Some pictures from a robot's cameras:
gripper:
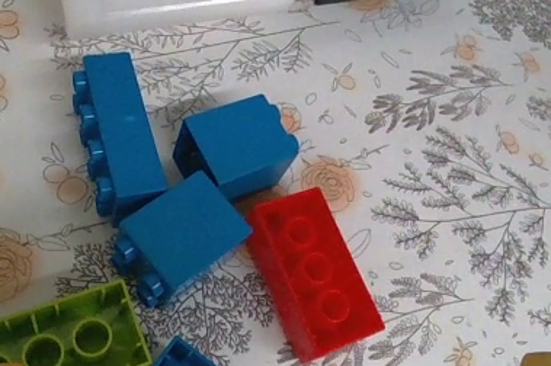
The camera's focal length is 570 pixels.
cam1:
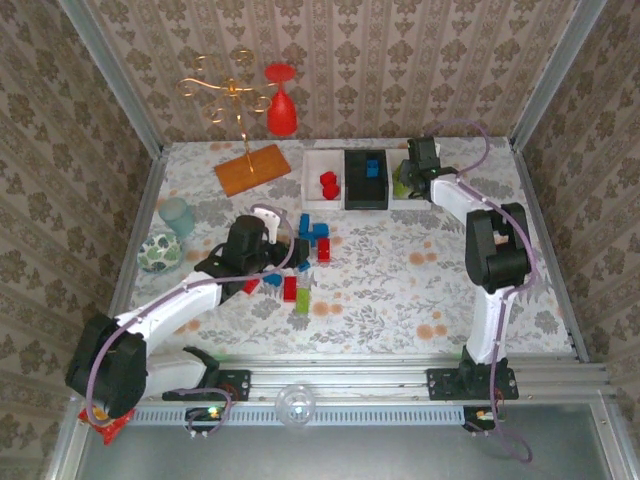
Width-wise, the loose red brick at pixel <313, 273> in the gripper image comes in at 3.6 cm.
